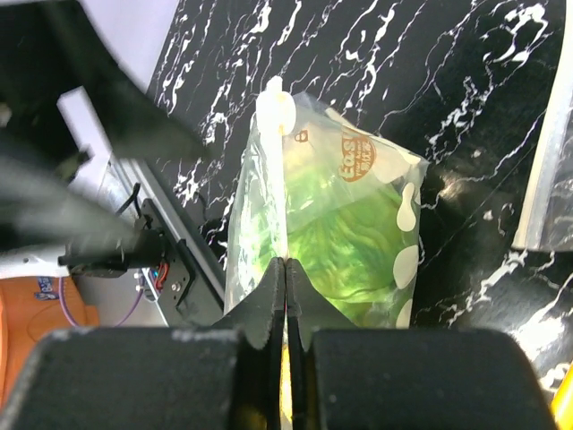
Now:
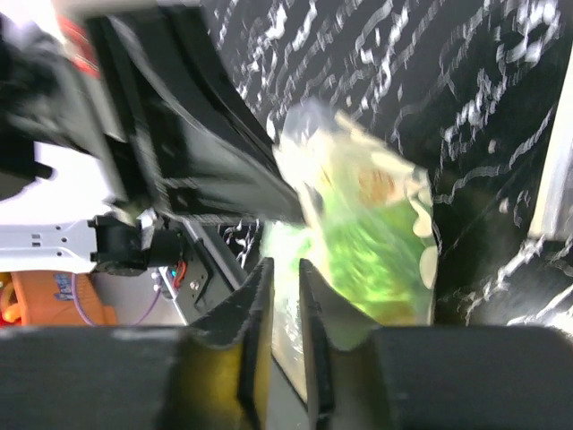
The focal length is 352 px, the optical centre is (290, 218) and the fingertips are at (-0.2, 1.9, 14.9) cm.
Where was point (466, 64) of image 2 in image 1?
[452, 66]
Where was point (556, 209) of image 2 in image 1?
[541, 219]
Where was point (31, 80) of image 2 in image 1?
out of view
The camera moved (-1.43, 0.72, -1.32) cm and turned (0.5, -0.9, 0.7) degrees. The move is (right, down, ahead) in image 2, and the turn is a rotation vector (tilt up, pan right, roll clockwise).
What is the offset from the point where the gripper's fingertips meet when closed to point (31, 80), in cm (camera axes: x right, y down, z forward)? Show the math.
In image 1: out of view, so can't triangulate
Depth by eye ≈ 17.9 cm
Right of the camera ≈ -13.3 cm
Down from the camera ≈ -7.2 cm
From the fingertips = (right, down, depth) − fingertips = (-13.3, -7.2, 17.9) − (-0.2, 1.9, 14.9) = (-13.1, -9.1, 3.0) cm
Between the fingers? no
